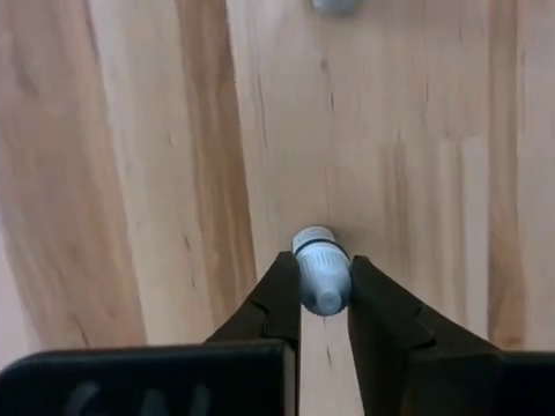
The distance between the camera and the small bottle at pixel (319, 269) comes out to 9.8 cm.
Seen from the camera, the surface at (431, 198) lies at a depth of 13.6 cm.
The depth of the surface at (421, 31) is 12.6 cm.
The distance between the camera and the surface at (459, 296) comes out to 14.3 cm.
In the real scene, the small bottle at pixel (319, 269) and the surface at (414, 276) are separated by 6.1 cm, point to point.
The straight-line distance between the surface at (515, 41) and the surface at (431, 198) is 6.2 cm.
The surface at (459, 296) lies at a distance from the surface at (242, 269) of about 8.6 cm.
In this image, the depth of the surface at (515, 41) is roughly 12.6 cm.
